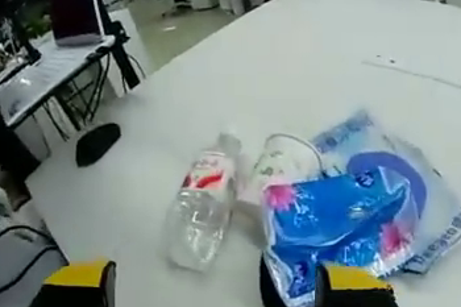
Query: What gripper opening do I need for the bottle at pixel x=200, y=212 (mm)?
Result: 55 millimeters
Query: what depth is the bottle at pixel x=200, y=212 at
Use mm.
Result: 269 millimeters
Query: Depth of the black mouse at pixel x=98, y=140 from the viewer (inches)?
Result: 18.6 inches
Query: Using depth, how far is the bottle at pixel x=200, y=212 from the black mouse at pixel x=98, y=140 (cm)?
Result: 29.2 centimeters
